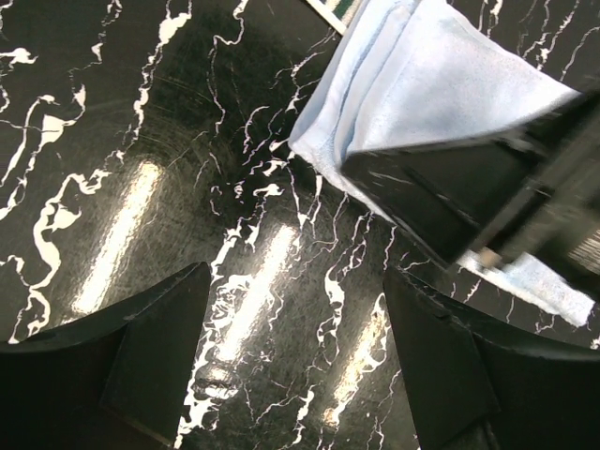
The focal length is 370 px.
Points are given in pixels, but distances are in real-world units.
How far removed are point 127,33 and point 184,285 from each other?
221 mm

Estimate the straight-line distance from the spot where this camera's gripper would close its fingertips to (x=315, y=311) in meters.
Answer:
0.175

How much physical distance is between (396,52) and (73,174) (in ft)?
0.844

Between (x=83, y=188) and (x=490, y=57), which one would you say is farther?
(x=490, y=57)

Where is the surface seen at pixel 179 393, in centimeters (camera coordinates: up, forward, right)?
(-5.3, 11.6, -3.9)

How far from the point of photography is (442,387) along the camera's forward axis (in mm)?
91

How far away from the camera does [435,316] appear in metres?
0.096

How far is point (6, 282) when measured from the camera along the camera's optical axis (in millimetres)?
256

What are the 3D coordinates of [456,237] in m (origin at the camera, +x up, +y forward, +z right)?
(-0.004, 0.173, 0.073)

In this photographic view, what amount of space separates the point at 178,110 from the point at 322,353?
9.15 inches

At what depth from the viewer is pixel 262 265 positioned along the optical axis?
29.9 centimetres

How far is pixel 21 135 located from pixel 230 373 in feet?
0.768

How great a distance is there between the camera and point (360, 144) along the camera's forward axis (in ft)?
0.903

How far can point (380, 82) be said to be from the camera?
0.282m

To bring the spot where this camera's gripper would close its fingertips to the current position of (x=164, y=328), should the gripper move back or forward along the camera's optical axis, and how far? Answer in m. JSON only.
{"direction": "back", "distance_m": 0.048}

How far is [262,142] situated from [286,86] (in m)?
0.048

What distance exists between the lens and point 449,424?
0.087 meters

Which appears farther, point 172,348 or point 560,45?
point 560,45

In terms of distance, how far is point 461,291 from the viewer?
0.349 meters

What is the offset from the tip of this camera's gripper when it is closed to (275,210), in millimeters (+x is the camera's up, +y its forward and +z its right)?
(34, 146, -19)

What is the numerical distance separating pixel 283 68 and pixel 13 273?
247mm

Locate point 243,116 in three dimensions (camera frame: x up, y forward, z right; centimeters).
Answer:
(8.5, 27.9, -4.4)

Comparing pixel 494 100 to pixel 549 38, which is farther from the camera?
pixel 549 38

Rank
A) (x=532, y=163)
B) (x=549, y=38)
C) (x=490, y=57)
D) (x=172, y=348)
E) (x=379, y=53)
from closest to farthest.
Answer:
1. (x=172, y=348)
2. (x=532, y=163)
3. (x=379, y=53)
4. (x=490, y=57)
5. (x=549, y=38)

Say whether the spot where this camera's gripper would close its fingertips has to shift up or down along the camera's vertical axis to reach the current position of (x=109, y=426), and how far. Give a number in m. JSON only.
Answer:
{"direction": "down", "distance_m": 0.021}

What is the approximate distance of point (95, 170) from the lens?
0.851 feet

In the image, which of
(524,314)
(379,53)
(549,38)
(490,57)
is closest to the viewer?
(379,53)
